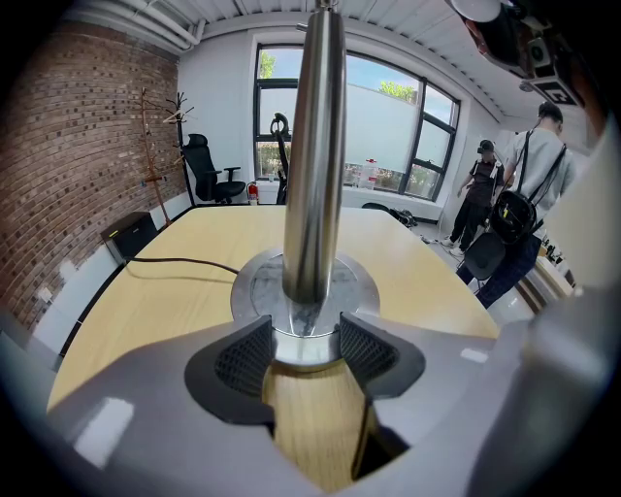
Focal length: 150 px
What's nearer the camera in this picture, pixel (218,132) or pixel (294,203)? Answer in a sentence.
In the depth comparison of pixel (218,132) and pixel (294,203), the closer one is pixel (294,203).
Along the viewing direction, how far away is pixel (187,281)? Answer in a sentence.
The camera sees pixel (187,281) at a depth of 16 centimetres.
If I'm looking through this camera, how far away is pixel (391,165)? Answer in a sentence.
From the lens, pixel (391,165) is about 217 centimetres away.
